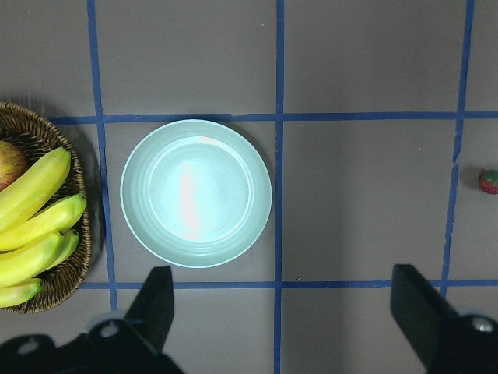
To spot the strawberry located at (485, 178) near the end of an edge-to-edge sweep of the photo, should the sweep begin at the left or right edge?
Left

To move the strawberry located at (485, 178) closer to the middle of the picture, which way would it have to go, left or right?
Left

